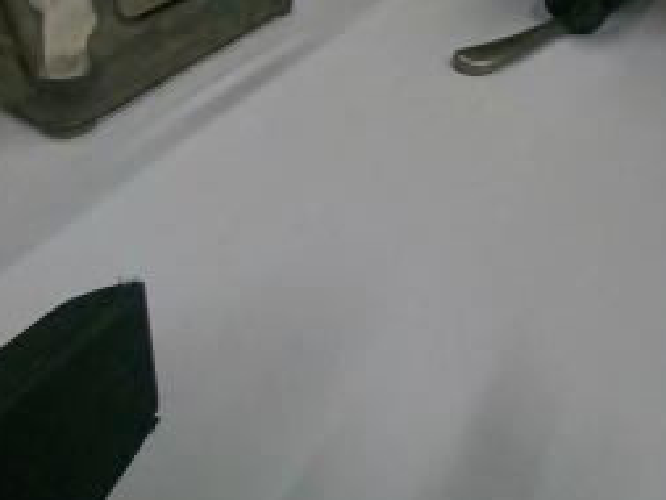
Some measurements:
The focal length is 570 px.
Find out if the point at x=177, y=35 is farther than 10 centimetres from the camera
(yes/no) Yes.
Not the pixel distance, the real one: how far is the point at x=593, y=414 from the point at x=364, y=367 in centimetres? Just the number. 6.6
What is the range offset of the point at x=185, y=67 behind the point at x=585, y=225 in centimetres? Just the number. 4.9
